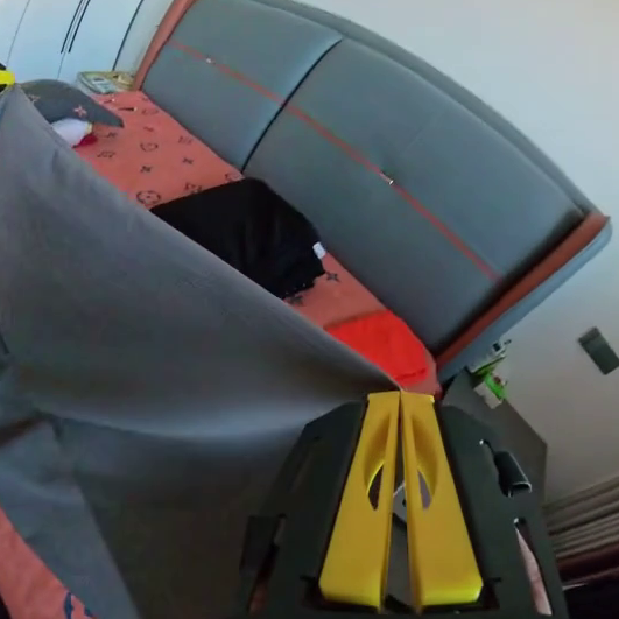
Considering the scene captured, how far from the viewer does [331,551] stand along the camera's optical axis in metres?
0.06

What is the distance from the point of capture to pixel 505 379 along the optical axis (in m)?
1.09

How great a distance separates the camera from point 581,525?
32.61 inches

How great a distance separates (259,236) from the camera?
0.81 meters

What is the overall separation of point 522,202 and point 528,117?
308 millimetres

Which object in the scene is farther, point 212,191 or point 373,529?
point 212,191

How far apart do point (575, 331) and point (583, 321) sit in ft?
0.16

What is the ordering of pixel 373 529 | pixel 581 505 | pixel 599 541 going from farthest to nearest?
pixel 581 505 > pixel 599 541 > pixel 373 529

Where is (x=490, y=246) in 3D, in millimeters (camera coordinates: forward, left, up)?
(853, -499, 202)

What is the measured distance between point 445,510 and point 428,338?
3.380ft

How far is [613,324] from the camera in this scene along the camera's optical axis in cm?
80.7

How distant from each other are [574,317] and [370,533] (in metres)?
1.21

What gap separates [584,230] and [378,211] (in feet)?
1.97

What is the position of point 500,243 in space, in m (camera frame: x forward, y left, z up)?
(0.835, -0.524, 0.213)

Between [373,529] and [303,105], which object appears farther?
[303,105]

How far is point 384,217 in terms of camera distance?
3.273 feet

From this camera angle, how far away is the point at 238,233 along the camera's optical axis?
81.0cm

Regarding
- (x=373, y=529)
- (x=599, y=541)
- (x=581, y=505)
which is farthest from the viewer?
(x=581, y=505)

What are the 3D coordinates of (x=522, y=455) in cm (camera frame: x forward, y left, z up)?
(94.7, -77.5, -51.1)

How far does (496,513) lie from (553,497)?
168.3 cm

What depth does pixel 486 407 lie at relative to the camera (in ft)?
3.37

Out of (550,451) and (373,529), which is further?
(550,451)

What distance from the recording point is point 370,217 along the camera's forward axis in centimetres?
101.9
